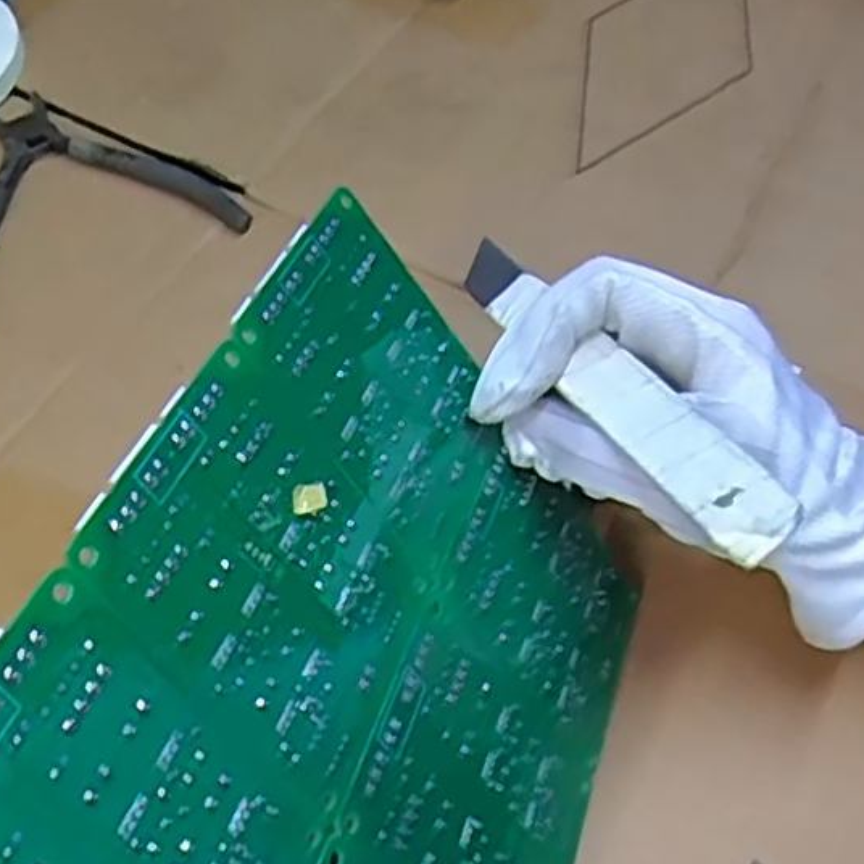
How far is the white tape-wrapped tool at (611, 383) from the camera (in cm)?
29.3
